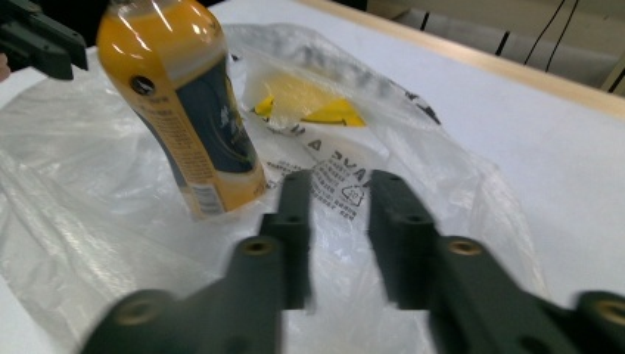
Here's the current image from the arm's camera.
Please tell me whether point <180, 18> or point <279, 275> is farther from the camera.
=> point <180, 18>
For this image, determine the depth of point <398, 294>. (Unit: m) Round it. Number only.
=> 0.08
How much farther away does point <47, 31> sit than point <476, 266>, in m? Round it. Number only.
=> 0.17
